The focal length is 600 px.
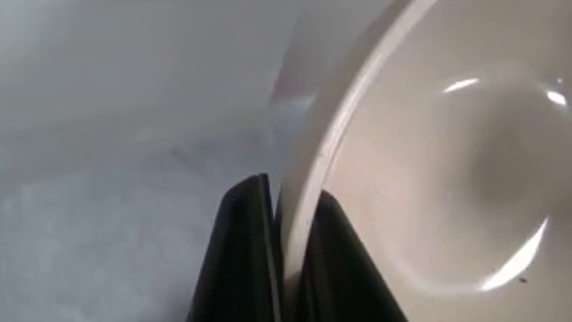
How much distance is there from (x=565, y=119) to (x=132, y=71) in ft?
0.830

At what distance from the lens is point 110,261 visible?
2.159 feet

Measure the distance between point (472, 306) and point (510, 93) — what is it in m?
0.060

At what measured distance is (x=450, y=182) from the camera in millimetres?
167

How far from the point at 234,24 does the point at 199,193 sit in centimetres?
37.1

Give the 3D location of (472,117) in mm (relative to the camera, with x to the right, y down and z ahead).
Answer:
(49, -11, 163)

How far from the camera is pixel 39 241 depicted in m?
0.651

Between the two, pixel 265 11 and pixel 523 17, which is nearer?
pixel 523 17

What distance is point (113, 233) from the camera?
663mm

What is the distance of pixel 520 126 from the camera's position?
0.549 ft

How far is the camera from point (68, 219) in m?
0.659

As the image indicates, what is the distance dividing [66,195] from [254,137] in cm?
22.7

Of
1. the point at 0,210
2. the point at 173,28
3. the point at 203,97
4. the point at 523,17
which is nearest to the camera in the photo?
the point at 523,17

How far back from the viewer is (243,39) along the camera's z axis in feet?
1.191

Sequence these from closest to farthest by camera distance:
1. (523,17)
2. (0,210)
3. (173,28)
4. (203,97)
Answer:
(523,17) < (173,28) < (203,97) < (0,210)

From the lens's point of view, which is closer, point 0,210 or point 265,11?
point 265,11

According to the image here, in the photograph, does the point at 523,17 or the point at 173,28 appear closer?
the point at 523,17

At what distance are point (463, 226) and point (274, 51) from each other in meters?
0.257

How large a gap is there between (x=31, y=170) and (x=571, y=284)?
45.8cm

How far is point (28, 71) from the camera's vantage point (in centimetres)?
30.5

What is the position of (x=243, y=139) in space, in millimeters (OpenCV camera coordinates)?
(-52, -24, 697)

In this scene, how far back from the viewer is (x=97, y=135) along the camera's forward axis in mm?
468

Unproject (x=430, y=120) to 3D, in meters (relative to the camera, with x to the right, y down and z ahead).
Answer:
(0.037, -0.010, 0.159)
